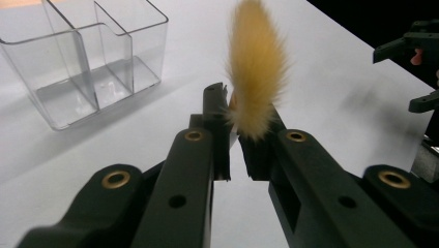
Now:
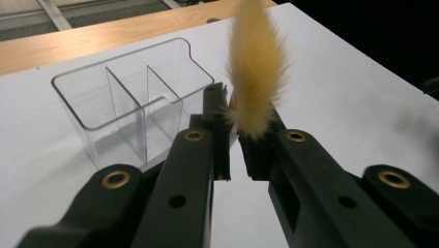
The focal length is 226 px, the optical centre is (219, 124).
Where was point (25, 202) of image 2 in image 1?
out of view
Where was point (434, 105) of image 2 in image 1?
[400, 71]
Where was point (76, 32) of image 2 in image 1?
out of view
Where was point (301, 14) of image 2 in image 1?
out of view
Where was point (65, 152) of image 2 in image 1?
[4, 98]
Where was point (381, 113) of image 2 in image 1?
[349, 75]
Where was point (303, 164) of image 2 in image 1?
on the gripper
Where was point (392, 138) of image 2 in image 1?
[358, 98]
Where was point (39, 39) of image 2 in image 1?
out of view
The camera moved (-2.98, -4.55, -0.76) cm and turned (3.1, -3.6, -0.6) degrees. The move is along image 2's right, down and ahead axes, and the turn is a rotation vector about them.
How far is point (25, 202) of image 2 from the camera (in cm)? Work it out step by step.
Match in image 1: out of view, so can't triangulate
Estimated depth ≈ 20.4 cm
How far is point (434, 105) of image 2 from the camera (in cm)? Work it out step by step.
Match in image 1: (400, 71)
Lens distortion: small
Corrected for the turn = (400, 71) rotated by (-3.1, 3.6, 0.6) degrees = (423, 83)
Parallax in y = 83 - 105 = -22 px
Pixels from centre = 83 - 124 = -41 px
Depth = (focal length * move down - pixels from centre * move ahead) / parallax = (226 * (-4.55) - (-41) * (-0.76)) / (-22) = (-1028.3 - 31.16) / (-22) = -1059.46 / (-22) = 48.2 cm
